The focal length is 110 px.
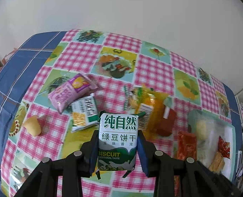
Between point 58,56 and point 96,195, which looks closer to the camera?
point 96,195

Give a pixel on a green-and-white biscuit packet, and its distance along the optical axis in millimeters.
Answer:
(117, 139), 99 millimeters

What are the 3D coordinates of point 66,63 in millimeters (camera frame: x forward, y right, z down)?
(282, -160, -105)

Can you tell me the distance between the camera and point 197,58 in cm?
36.2

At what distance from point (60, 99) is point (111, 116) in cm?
15.0

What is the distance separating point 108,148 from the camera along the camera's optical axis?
0.10 meters

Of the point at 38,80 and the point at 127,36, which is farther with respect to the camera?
the point at 127,36

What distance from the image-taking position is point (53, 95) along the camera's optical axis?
20.4cm

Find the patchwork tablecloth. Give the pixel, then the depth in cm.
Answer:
[121,42], 34.1 cm

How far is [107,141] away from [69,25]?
1.610 feet

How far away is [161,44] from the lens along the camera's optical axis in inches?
14.37

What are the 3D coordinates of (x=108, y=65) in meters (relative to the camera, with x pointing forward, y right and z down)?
(0.296, -0.035, -0.092)

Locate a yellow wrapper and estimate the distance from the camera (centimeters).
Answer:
(150,105), 19.8 centimeters

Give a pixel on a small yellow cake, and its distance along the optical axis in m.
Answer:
(32, 127), 0.162 m

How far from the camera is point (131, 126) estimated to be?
10.5 centimetres

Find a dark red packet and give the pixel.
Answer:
(187, 146)

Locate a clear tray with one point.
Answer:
(219, 125)

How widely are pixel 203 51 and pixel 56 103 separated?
0.54 m

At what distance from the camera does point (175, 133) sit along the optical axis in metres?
0.23

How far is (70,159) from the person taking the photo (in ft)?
0.20

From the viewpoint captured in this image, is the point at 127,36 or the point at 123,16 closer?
the point at 123,16

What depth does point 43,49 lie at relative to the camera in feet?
1.03

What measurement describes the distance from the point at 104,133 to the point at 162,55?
35.3 cm
